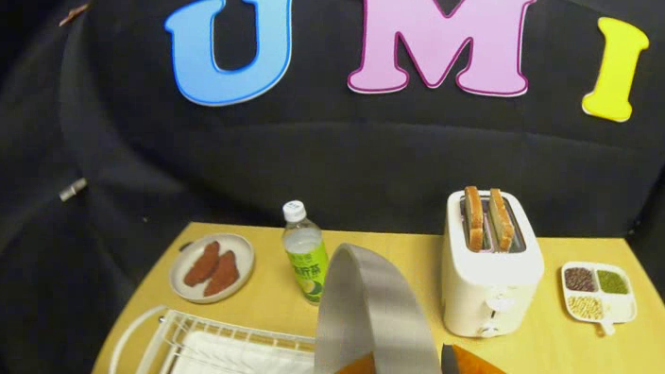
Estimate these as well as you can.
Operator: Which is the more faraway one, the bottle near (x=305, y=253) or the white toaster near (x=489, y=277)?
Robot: The bottle.
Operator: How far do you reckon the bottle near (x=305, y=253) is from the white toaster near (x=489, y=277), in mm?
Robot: ~243 mm.
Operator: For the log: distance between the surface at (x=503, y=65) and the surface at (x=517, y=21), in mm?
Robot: ~110 mm.
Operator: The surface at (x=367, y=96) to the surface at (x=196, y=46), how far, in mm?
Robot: ~392 mm.
